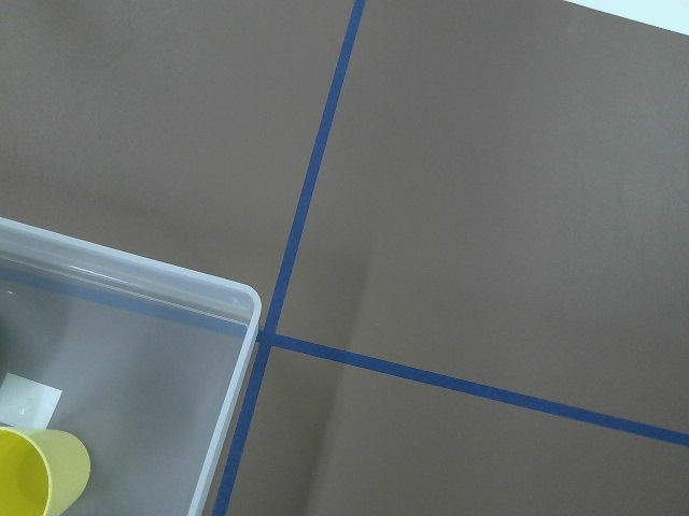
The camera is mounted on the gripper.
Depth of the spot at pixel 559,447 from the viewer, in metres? approx. 0.402 m
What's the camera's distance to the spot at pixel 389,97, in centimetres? approx. 46.3 cm
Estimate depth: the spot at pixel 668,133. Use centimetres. approx. 47.8 cm
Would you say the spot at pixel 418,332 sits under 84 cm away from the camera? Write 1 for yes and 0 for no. 1
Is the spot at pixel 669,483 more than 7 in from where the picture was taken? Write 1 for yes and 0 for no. 1
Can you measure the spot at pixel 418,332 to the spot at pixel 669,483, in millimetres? approx. 235 mm
